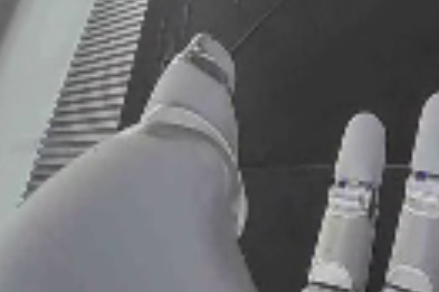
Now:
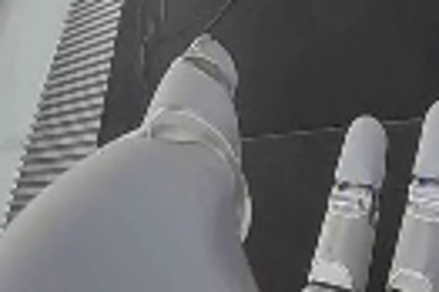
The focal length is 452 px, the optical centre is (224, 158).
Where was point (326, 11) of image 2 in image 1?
[350, 48]
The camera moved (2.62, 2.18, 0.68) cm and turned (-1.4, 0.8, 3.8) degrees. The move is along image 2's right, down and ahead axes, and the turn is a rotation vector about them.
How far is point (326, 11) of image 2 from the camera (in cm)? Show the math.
Same point in image 1: (350, 48)
Lens distortion: too large to triangulate
Estimated depth ≈ 95.1 cm
